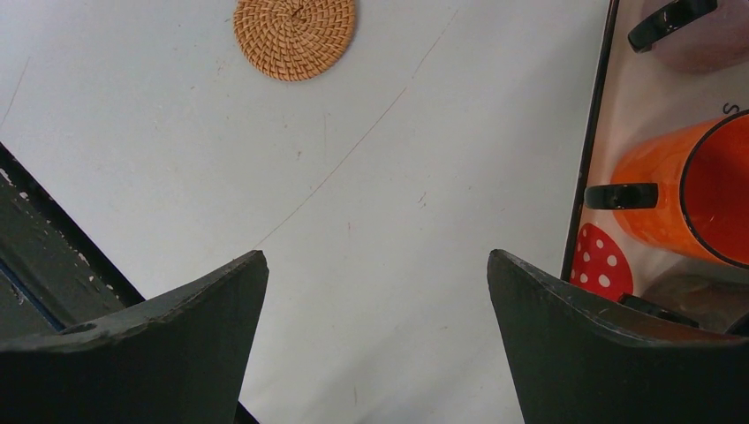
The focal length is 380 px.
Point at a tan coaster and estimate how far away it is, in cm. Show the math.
Location: (292, 33)
Opposite edges: (238, 40), (350, 40)
Apparent span = 350 - 238 = 112 px
Physical span ≈ 9.3 cm
Depth = focal length · physical span / apparent span = 380 · 9.3 / 112 = 31.6 cm
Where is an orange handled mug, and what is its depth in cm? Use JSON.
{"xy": [675, 194], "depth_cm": 20.3}
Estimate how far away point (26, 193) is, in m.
0.334
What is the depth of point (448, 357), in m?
0.305
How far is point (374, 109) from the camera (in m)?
0.303
